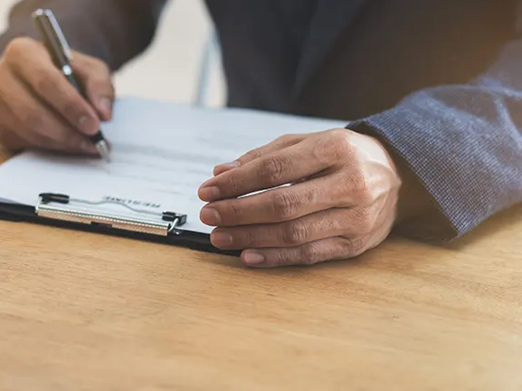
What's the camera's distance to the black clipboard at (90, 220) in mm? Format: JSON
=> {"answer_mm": 899}
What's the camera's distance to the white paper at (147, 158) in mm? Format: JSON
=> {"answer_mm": 1016}
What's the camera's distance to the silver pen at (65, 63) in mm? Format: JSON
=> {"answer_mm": 1057}
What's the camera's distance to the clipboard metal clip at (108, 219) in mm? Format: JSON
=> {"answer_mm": 895}
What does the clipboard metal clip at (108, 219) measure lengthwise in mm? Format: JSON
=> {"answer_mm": 100}
